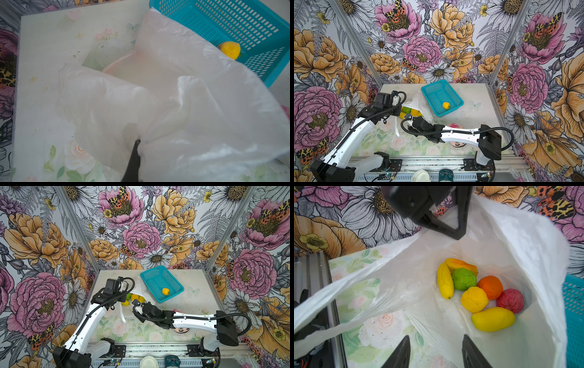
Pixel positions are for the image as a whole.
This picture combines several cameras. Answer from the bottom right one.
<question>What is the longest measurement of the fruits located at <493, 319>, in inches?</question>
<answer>Approx. 4.3 inches</answer>
